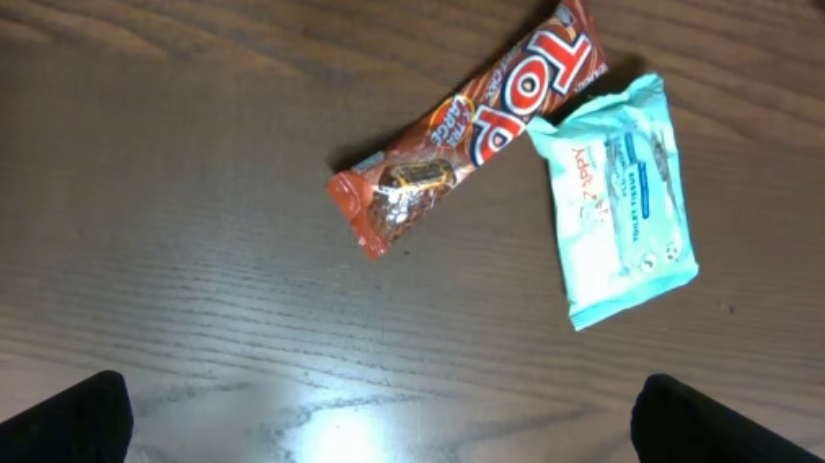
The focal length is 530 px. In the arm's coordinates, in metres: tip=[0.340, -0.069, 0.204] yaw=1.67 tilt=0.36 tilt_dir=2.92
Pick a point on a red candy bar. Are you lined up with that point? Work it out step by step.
Red candy bar: at (383, 193)
Going straight down, the gripper lands at: (333, 232)
Gap right in the picture ≈ 0.026 m
Gap up in the picture ≈ 0.026 m
Picture right, in the arm's axes = (cos(yaw), sin(yaw)) = (cos(1.67), sin(1.67)) = (-0.099, 0.995)
Picture up, in the arm's axes = (-sin(yaw), cos(yaw)) = (-0.995, -0.099)
Move = gap right * picture right + gap up * picture up = 0.026 * (-0.099, 0.995) + 0.026 * (-0.995, -0.099) = (-0.028, 0.023) m
New position = tip + move = (0.340, -0.069) + (-0.028, 0.023) = (0.312, -0.046) m
Distance to move = sqrt((-0.028)^2 + 0.023^2) = 0.036 m
Lined up (within 0.02 m)? 0.036 >= 0.02, so no
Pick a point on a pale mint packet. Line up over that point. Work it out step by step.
Pale mint packet: at (608, 150)
Going straight down, the gripper lands at: (333, 232)
Gap right in the picture ≈ 0.143 m
Gap up in the picture ≈ 0.049 m
Picture right, in the arm's axes = (cos(yaw), sin(yaw)) = (cos(1.67), sin(1.67)) = (-0.099, 0.995)
Picture up, in the arm's axes = (-sin(yaw), cos(yaw)) = (-0.995, -0.099)
Move = gap right * picture right + gap up * picture up = 0.143 * (-0.099, 0.995) + 0.049 * (-0.995, -0.099) = (-0.063, 0.137) m
New position = tip + move = (0.340, -0.069) + (-0.063, 0.137) = (0.277, 0.068) m
Distance to move = sqrt((-0.063)^2 + 0.137^2) = 0.151 m
Lined up already (within 0.02 m)? 0.151 >= 0.02, so no
